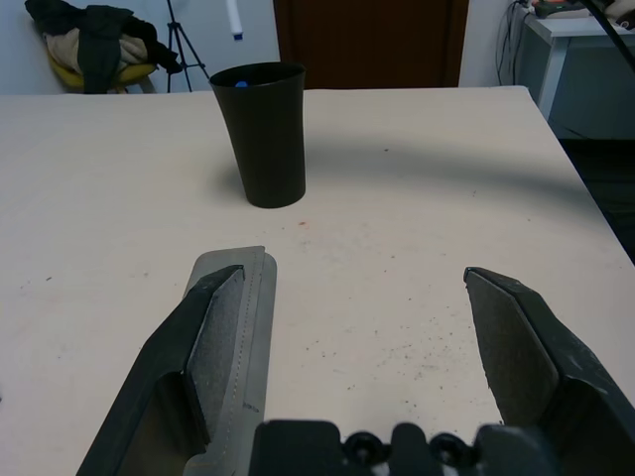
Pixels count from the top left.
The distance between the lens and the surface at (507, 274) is 0.27 m.
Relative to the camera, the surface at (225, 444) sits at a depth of 0.17 m.
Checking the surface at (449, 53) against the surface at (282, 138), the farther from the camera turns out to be the surface at (449, 53).
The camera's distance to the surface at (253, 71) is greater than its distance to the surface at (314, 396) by 0.15 m.
